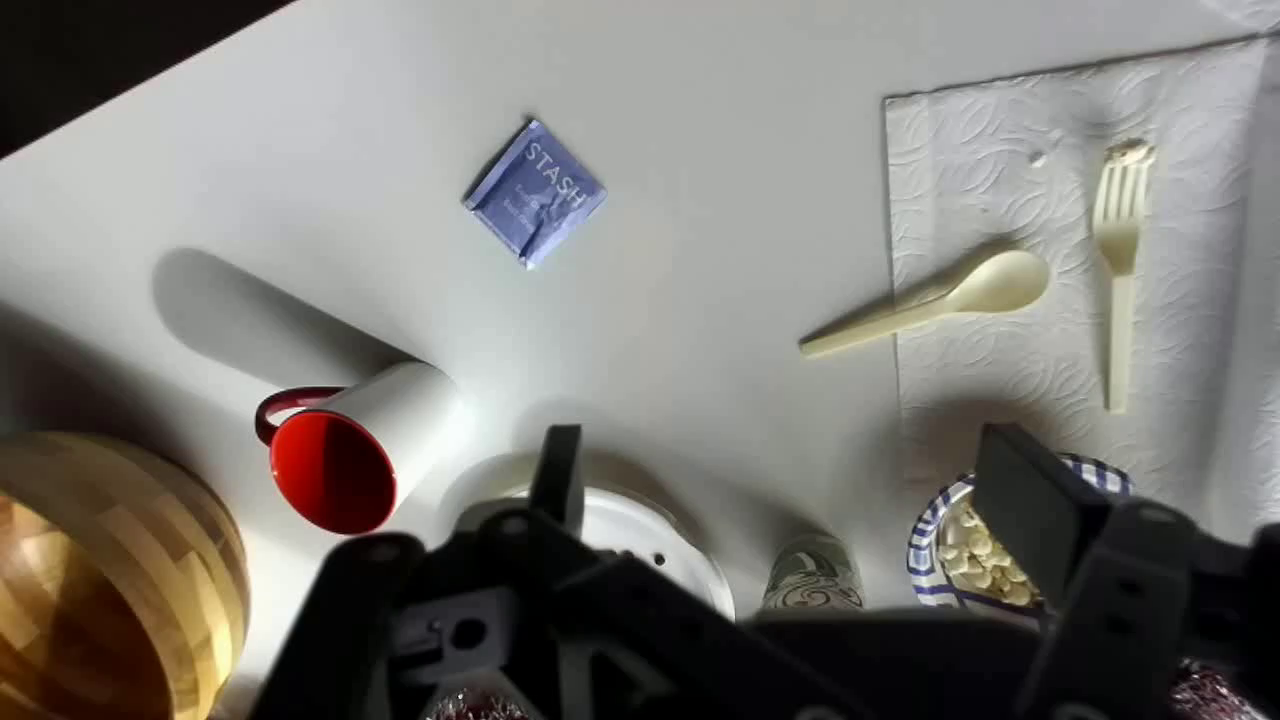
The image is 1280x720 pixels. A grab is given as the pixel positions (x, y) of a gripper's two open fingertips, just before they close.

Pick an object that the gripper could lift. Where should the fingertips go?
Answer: [[655, 550], [685, 501]]

